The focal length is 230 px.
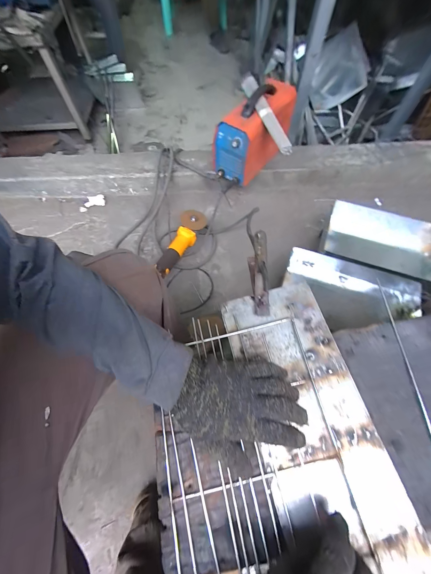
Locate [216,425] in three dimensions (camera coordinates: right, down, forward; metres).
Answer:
(0.001, 0.156, 0.262)

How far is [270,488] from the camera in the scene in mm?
298

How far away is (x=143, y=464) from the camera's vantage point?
64.8 centimetres

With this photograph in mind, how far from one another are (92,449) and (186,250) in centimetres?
68.7

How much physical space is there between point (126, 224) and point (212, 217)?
0.374 m

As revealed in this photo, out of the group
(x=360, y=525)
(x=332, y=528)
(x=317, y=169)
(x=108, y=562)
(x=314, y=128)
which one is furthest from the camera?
(x=314, y=128)

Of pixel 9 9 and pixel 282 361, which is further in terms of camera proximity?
pixel 9 9

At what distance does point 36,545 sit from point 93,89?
2.241m

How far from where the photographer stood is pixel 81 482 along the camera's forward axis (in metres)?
0.643

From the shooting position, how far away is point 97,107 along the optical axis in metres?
1.733

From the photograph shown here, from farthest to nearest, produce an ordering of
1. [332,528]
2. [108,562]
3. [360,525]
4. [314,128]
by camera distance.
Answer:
[314,128]
[108,562]
[360,525]
[332,528]

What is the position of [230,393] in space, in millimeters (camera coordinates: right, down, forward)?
(18, 126, 276)

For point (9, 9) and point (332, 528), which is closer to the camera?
point (332, 528)

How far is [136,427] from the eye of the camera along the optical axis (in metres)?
0.671

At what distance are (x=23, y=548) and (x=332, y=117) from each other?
201.4 centimetres

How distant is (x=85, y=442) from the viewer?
66.3cm

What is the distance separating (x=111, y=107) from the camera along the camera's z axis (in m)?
1.735

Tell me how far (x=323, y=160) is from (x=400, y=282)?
23.08 inches

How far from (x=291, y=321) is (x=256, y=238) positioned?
0.550ft

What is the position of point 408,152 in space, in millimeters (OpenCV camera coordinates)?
(779, -541, 937)

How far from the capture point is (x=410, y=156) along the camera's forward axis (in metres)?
0.936

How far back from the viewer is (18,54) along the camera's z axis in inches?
46.15
